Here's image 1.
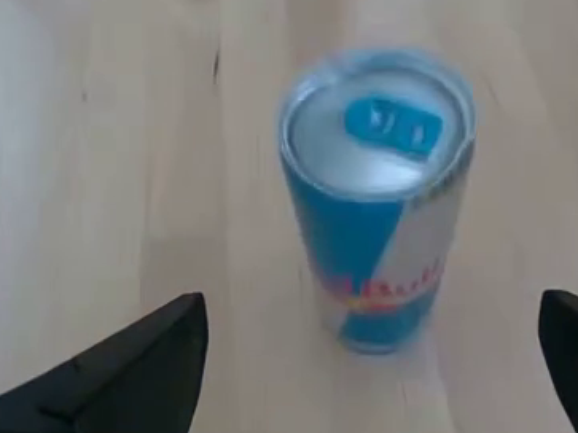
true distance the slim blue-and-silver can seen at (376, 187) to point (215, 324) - 15cm.
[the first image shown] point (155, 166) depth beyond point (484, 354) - 8cm.
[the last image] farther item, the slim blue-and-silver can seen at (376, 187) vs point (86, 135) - Point (86, 135).
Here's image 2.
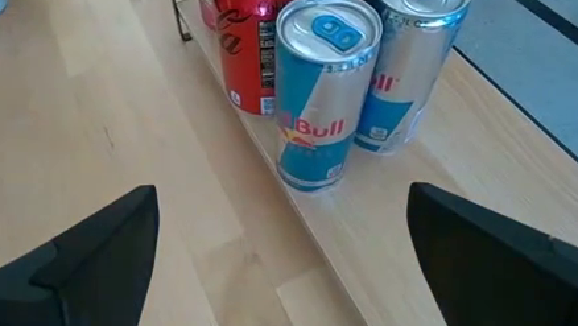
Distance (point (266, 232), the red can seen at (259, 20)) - 17cm.
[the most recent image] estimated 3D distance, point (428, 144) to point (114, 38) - 34cm.
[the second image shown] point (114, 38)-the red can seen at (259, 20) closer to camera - The red can seen at (259, 20).
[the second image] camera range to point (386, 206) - 31cm.
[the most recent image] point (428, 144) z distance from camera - 34cm.
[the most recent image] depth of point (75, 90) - 41cm.
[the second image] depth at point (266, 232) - 35cm.
